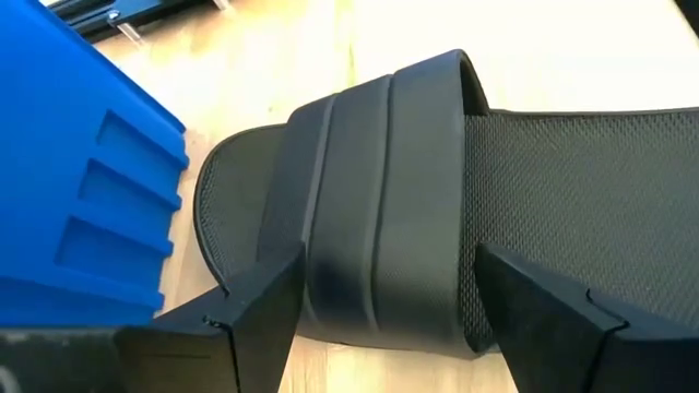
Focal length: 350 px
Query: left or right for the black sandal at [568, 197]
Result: Right
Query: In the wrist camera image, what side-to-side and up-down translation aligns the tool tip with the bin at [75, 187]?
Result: Left by 14.1 cm / up by 0.5 cm
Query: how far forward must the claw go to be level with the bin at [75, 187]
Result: About 6.0 cm
